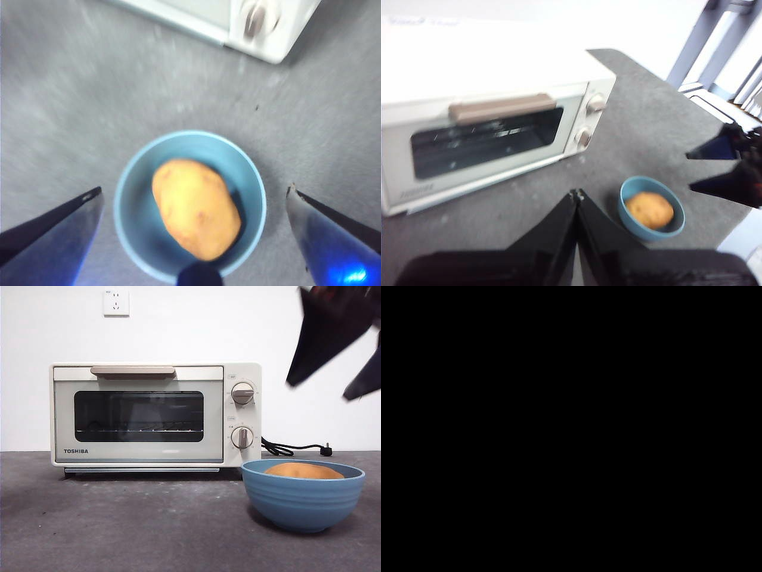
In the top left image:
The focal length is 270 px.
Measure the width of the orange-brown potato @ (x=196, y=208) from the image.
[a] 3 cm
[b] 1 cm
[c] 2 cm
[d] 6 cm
[d] 6 cm
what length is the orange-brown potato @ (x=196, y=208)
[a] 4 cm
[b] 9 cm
[b] 9 cm
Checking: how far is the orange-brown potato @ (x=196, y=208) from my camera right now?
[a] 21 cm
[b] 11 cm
[a] 21 cm
